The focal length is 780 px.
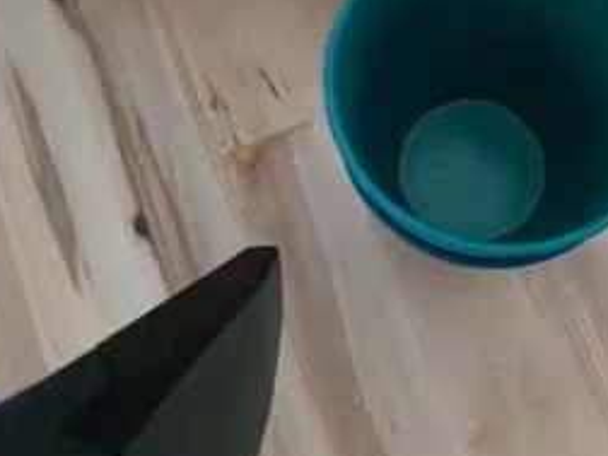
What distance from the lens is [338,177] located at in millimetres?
300

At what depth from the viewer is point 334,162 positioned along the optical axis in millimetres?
301

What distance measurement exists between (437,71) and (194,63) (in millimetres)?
106

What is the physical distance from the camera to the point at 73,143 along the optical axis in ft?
1.040

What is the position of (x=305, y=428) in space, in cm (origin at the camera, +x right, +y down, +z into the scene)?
(0.1, 7.1, 29.0)

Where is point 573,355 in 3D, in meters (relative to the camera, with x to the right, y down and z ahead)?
(0.097, 0.046, 0.280)

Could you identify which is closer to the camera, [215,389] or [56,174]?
[215,389]

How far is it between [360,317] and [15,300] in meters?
0.130

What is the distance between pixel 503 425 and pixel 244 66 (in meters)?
0.167

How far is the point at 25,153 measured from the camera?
1.048ft

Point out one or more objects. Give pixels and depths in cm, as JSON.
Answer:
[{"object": "teal cup", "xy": [505, 83], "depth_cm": 26.3}]

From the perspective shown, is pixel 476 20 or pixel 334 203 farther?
pixel 334 203

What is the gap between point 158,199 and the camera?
1.015 ft

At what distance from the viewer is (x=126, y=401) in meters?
0.068

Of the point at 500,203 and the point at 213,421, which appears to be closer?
the point at 213,421

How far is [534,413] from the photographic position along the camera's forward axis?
0.916ft

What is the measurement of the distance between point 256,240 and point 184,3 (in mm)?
101

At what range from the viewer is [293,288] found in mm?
298
